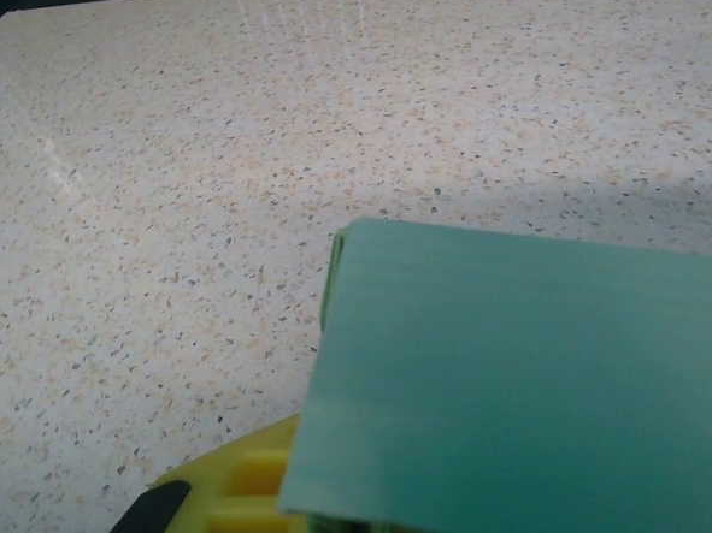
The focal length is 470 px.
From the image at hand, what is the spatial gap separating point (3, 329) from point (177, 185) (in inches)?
4.11

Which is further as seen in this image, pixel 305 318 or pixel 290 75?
pixel 290 75

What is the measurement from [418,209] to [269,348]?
0.089 meters

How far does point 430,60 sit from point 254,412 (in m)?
0.229

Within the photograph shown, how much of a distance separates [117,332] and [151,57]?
0.812ft

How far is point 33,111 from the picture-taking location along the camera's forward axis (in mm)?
325

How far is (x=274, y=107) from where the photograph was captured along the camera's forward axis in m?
0.279

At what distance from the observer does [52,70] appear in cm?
36.1

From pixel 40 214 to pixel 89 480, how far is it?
0.160 metres

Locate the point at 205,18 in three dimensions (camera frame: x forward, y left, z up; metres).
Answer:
(0.375, 0.123, 0.202)

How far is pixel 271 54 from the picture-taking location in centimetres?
32.0

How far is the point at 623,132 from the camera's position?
222 millimetres

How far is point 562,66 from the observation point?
10.31 inches

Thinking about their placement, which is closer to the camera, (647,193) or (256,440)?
(256,440)

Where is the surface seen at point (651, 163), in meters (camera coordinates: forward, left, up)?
(0.208, -0.131, 0.046)

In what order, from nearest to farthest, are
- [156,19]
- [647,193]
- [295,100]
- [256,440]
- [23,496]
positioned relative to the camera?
1. [256,440]
2. [23,496]
3. [647,193]
4. [295,100]
5. [156,19]

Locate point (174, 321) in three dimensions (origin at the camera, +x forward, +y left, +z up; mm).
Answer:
(193, 76, -23)

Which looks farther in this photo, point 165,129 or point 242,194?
point 165,129

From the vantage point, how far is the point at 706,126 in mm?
217

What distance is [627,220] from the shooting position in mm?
191

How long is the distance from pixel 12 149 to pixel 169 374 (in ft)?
0.741

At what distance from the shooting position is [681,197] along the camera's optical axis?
19.4 centimetres

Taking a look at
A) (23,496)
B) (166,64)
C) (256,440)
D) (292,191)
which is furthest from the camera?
(166,64)
